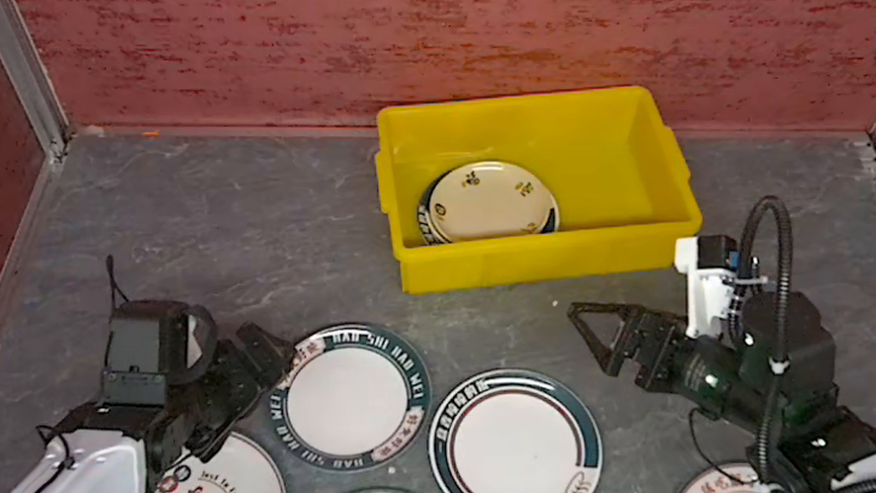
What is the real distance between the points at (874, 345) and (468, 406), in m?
0.49
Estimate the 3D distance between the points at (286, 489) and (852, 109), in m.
0.94
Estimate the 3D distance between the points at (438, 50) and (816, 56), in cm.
51.3
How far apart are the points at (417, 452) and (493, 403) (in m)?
0.10
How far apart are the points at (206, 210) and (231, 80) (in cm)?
19.0
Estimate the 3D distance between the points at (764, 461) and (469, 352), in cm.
42.7
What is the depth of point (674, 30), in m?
1.15
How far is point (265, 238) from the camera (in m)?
1.13
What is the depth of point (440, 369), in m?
1.01
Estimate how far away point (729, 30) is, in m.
1.15
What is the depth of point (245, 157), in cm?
122.4
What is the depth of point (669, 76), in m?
1.22
